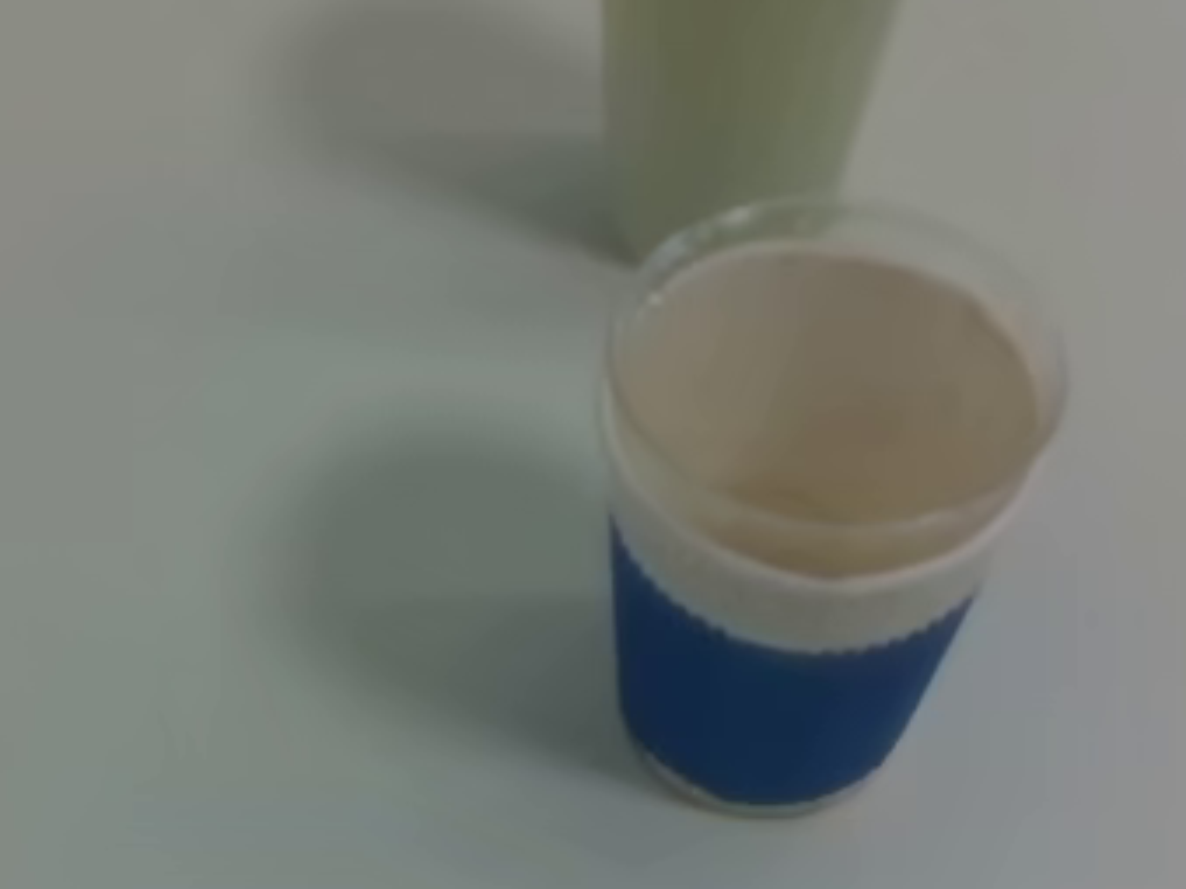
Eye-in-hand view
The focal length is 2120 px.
- Let's figure out how wide the blue-sleeved cup seen at (834,379) is. (Unit: mm)
= 68
- Looking at this photo, what's the depth of the blue-sleeved cup seen at (834,379) in mm?
= 378
- how long the blue-sleeved cup seen at (834,379) in real life
(Unit: mm)
= 112
